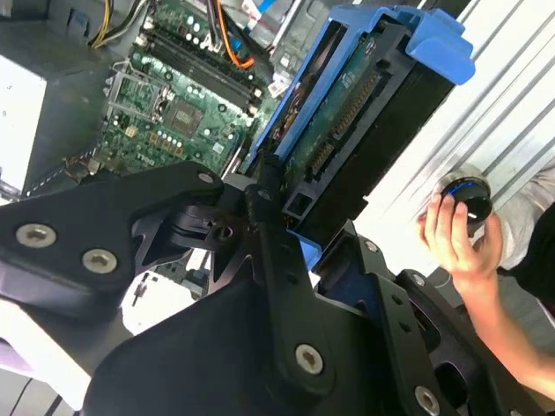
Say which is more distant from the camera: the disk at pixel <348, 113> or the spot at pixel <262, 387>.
The disk at pixel <348, 113> is more distant.

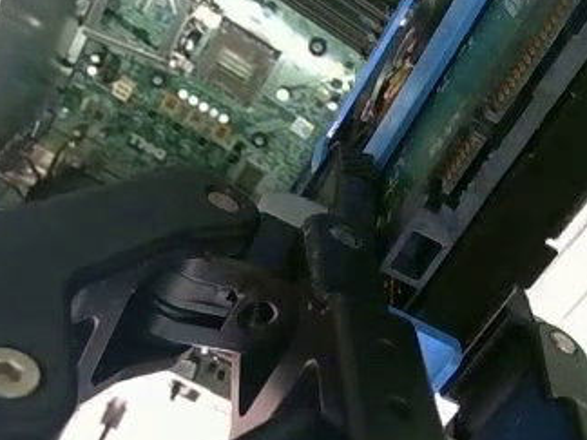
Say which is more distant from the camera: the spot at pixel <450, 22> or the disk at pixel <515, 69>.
The spot at pixel <450, 22> is more distant.

